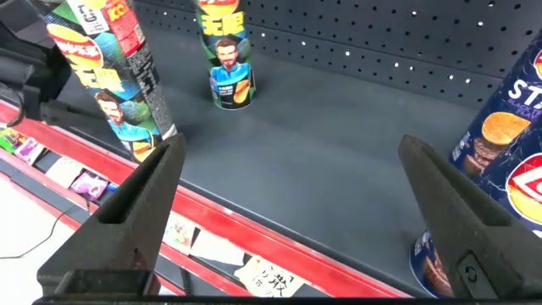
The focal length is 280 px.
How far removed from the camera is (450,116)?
0.388 meters

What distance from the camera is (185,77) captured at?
471 millimetres

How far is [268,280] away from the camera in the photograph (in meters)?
0.618

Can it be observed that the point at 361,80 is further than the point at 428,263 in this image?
Yes

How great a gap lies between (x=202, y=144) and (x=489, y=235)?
1.082ft

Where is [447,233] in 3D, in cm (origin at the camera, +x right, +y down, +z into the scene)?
(5.6, 2.6, 8.8)

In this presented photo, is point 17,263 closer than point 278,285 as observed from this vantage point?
No

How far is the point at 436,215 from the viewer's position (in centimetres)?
9.5

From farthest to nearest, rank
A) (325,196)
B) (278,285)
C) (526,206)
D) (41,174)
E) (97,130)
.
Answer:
(41,174)
(278,285)
(97,130)
(325,196)
(526,206)

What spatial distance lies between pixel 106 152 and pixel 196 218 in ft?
0.514

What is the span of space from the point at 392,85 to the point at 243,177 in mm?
280

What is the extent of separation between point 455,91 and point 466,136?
128 millimetres

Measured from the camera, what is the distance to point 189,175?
333 millimetres

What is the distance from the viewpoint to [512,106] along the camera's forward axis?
24.6 cm

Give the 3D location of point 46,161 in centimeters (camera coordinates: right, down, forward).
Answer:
(-72.6, 3.1, 90.5)

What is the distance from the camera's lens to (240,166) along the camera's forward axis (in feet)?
1.116

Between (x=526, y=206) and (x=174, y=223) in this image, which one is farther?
(x=174, y=223)

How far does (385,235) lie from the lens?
0.276 m

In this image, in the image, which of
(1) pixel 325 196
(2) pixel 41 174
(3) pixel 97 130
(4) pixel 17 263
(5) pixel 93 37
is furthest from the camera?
(4) pixel 17 263

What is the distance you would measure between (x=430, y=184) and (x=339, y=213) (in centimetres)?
20.3

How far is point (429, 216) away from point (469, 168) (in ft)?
0.841

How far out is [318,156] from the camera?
1.136 feet

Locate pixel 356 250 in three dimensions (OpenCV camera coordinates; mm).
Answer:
(82, 94, 266)
